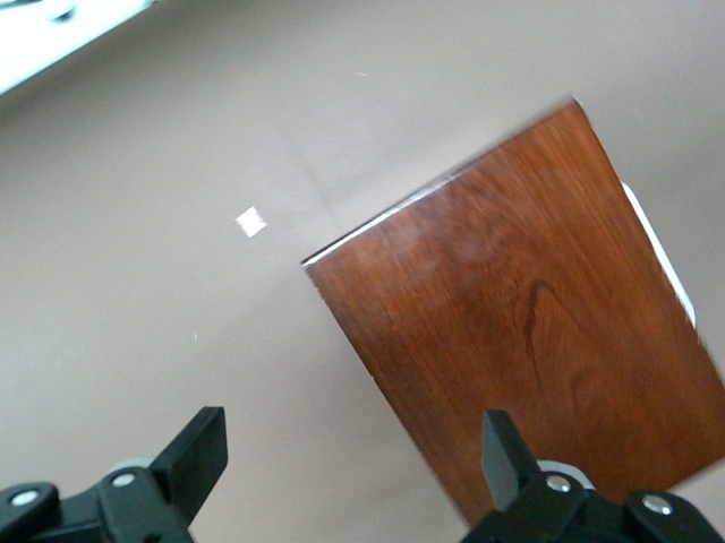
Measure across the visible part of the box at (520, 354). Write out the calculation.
Actual size ≈ 25.0 cm
Endpoints: (403, 425), (662, 270)
Apparent size = √((662 - 403)² + (425 - 270)²) = 302 px
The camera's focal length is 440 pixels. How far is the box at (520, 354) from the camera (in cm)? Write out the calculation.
Distance = focal length · actual size / apparent size = 440 · 25.0 / 302 = 36.4 cm
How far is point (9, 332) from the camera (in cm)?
56.4
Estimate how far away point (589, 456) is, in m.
0.380
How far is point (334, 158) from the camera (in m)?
0.549
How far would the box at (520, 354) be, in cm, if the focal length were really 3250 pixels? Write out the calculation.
Distance = focal length · actual size / apparent size = 3250 · 25.0 / 302 = 269.0 cm
